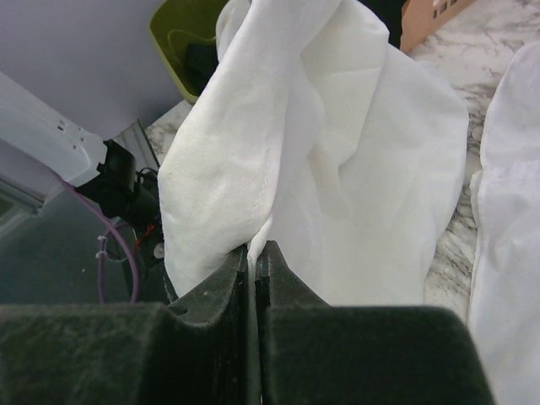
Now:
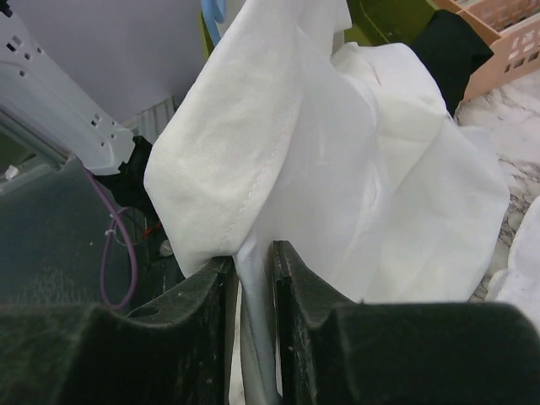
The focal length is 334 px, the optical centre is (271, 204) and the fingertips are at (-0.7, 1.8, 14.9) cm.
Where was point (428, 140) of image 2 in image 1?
[379, 64]
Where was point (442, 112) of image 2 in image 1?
[384, 32]
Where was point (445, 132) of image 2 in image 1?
[393, 55]
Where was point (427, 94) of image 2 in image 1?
[368, 22]
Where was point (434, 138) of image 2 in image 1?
[384, 61]
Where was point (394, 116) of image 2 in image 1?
[343, 46]
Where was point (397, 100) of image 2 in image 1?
[343, 32]
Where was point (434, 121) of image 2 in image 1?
[380, 43]
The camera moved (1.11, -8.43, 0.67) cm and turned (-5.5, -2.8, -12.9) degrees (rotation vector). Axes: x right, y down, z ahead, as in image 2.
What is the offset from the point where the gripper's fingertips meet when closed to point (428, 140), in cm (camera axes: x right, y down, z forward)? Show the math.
Match in image 1: (379, 64)
Lens distortion: small
With the camera's turn undone = (379, 64) rotated by (5.5, 2.8, 12.9) degrees = (437, 54)
Shift in y = 54 − 140 = -86 px
Pixels from centre = 54 − 204 = -150 px
Depth = (focal length × move down − pixels from centre × move ahead) / shift = (334 × (-8.43) − (-150) × 0.67) / (-86) = (-2815.62 − (-100.5)) / (-86) = -2715.12 / (-86) = 31.6 cm
Right of the camera ≈ 15.0 cm
Down from the camera ≈ -6.1 cm
From the fingertips = (right, down, depth) − fingertips = (15.0, -6.1, 31.6) − (-0.7, 1.8, 14.9) = (15.7, -7.9, 16.7) cm
Between the fingers? no
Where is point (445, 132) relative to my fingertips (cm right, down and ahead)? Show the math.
Match in image 1: (393, 55)
Lens distortion: small
With the camera's turn undone = (393, 55) rotated by (5.5, 2.8, 12.9) degrees = (454, 47)
Shift in y = 47 − 132 = -85 px
Pixels from centre = 47 − 204 = -157 px
Depth = (focal length × move down − pixels from centre × move ahead) / shift = (334 × (-8.43) − (-157) × 0.67) / (-85) = (-2815.62 − (-105.19)) / (-85) = -2710.43 / (-85) = 31.9 cm
Right of the camera ≈ 16.8 cm
Down from the camera ≈ -6.9 cm
From the fingertips = (right, down, depth) − fingertips = (16.8, -6.9, 31.9) − (-0.7, 1.8, 14.9) = (17.5, -8.7, 17.0) cm
Between the fingers? no
